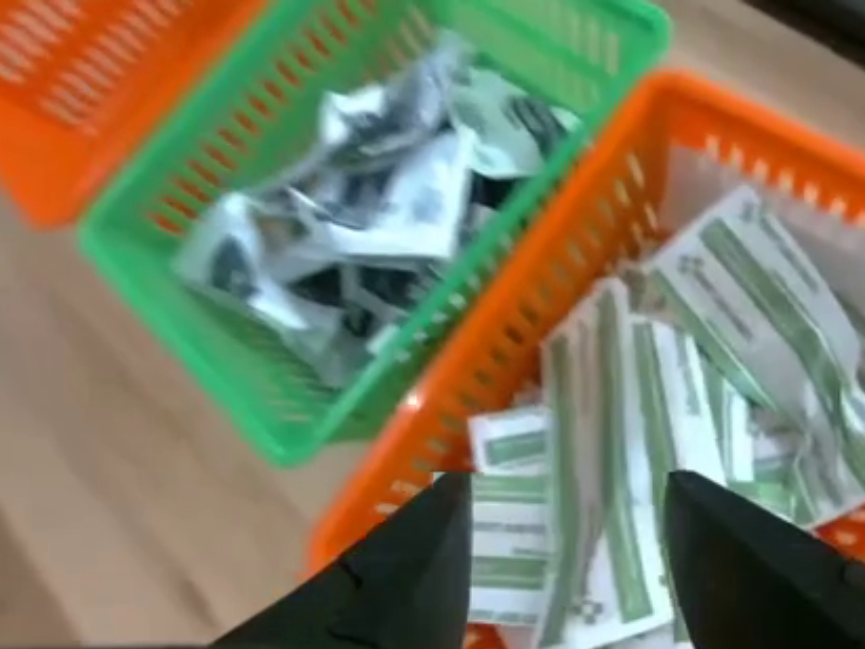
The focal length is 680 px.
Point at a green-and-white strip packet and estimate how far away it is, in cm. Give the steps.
Pixel: (512, 548)
Edge pixels: (507, 625), (511, 477)
Apparent size = sqrt((511 - 507)^2 + (625 - 477)^2) = 148 px
Actual size ≈ 3.3 cm
Depth = focal length * actual size / apparent size = 680 * 3.3 / 148 = 15.2 cm
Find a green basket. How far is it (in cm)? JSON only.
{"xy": [573, 49], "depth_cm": 20.4}
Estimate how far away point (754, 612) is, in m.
0.075
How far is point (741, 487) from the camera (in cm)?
15.4
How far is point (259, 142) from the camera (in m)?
0.228
